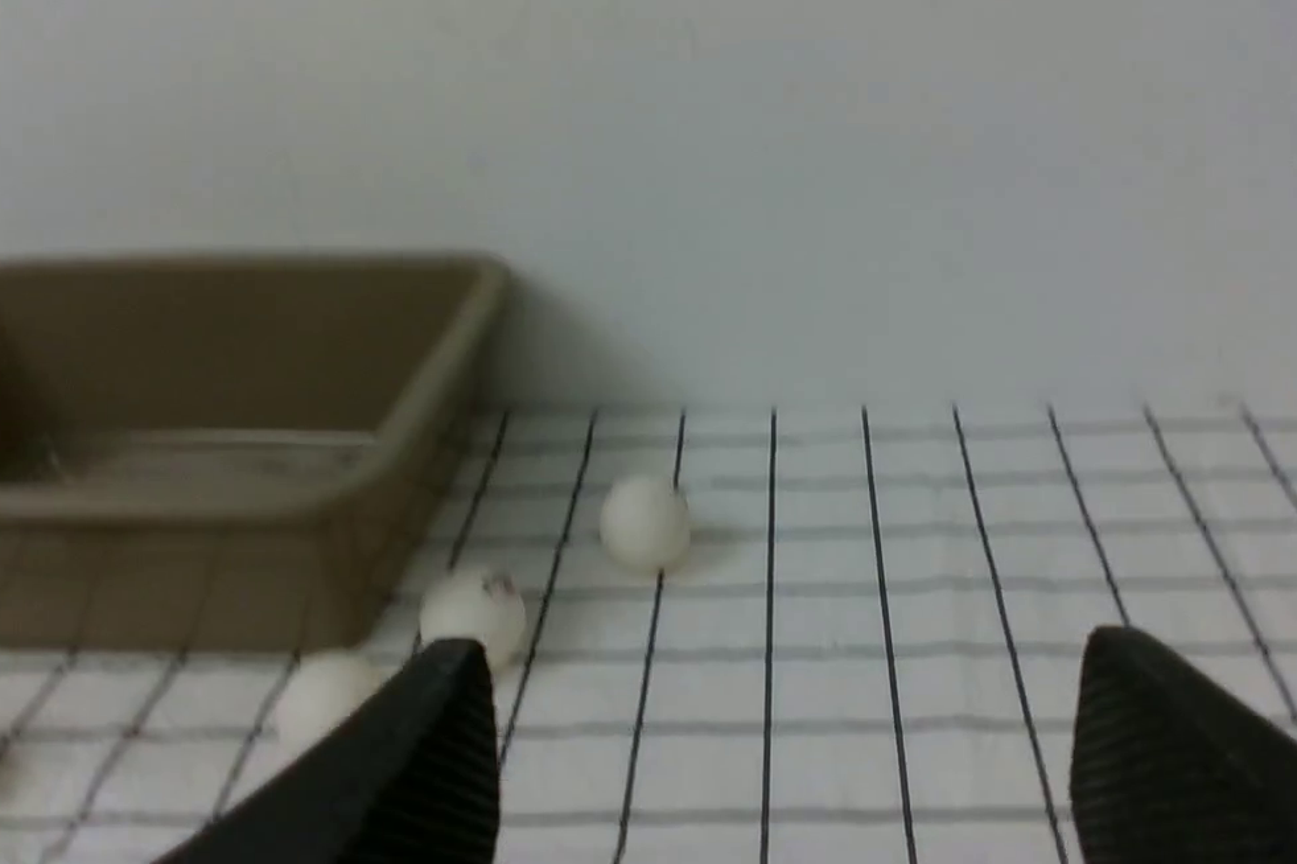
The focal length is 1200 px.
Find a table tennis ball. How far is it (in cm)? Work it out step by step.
Position in the image: (646, 511)
Endpoints: (645, 476), (645, 571)
Apparent span = 571 - 476 = 95 px
True span: about 4.1 cm
Depth = focal length * true span / apparent span = 1200 * 4.1 / 95 = 51.8 cm
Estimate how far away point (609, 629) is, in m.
0.494
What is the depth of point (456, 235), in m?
0.608
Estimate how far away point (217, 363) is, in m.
0.628
